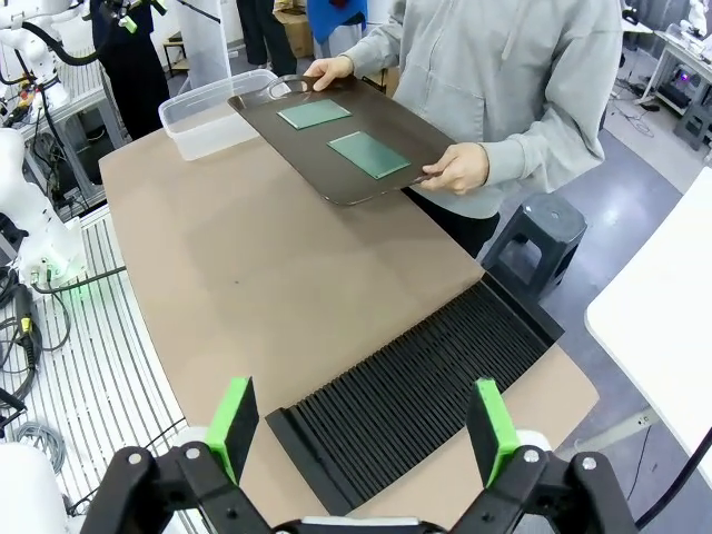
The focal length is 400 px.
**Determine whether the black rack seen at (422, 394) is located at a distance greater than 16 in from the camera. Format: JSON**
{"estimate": true}

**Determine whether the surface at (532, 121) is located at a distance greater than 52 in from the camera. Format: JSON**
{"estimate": false}

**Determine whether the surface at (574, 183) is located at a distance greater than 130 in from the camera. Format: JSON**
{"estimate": false}

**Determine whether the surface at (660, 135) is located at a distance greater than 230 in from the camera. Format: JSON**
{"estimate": false}

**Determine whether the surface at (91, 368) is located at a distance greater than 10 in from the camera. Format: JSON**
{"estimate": true}

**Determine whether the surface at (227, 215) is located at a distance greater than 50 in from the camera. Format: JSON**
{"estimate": false}

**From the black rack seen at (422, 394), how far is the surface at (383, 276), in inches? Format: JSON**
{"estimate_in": 9.4}

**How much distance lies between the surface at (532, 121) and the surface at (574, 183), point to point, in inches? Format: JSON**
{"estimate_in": 75.3}

